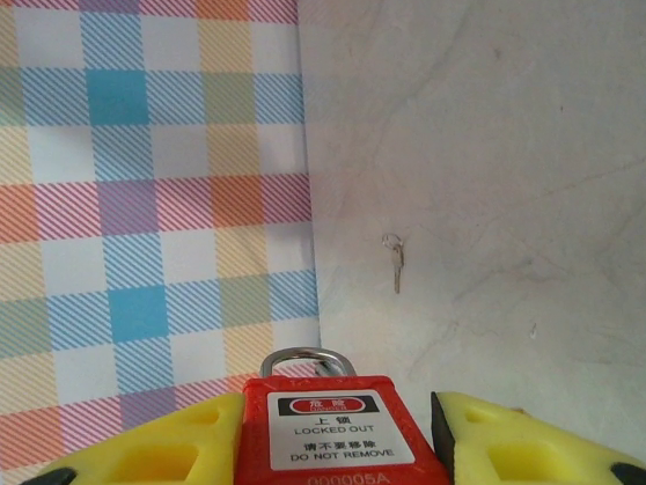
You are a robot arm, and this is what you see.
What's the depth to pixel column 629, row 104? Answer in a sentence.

Pixel column 629, row 104 is at a depth of 21.7 centimeters.

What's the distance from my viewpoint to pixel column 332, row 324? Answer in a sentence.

Relative to the camera, pixel column 332, row 324 sits at a depth of 71.2 centimeters.

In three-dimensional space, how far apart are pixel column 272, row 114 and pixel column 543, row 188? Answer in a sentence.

Pixel column 543, row 188 lies at a distance from pixel column 272, row 114 of about 60.2 centimeters.

